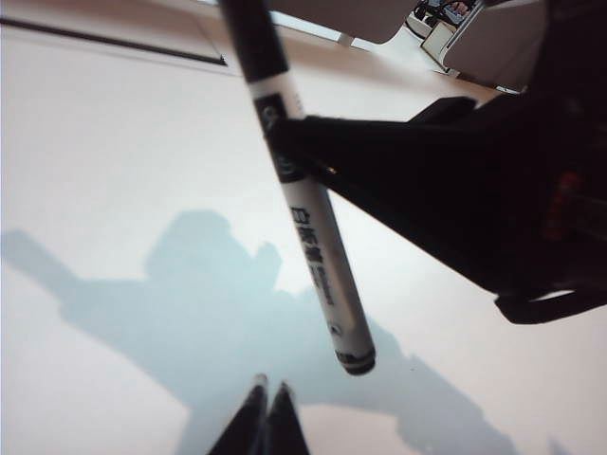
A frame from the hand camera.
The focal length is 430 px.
depth of pixel (211, 258)
Measure in cm. Answer in JSON. -> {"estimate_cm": 27.7}
What is the distance between the camera and pixel (564, 435)? Measure in cm. Answer in JSON. -> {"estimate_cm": 34.0}
How far are pixel (564, 435) and pixel (425, 423) from each other? Measure in cm. Answer in JSON. -> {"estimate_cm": 14.7}
Please compare pixel (164, 49) and pixel (38, 245) and say which is nearer to the camera. Answer in JSON. -> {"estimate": "pixel (38, 245)"}
Depth estimate for pixel (425, 423), please. Measure in cm. Answer in JSON. -> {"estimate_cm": 27.7}
Depth estimate for pixel (238, 430), please. Measure in cm. Answer in JSON. -> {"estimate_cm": 8.1}
From the camera, how far is pixel (376, 93)? Measure in cm. Answer in JSON. -> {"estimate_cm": 66.1}
